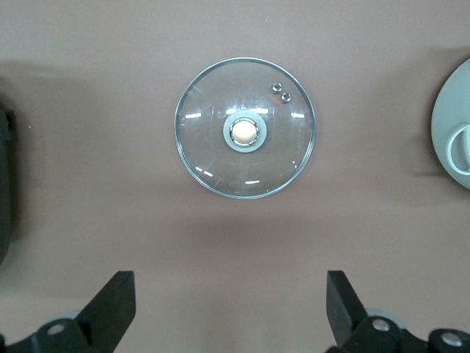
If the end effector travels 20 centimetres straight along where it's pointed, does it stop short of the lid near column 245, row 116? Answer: Yes.
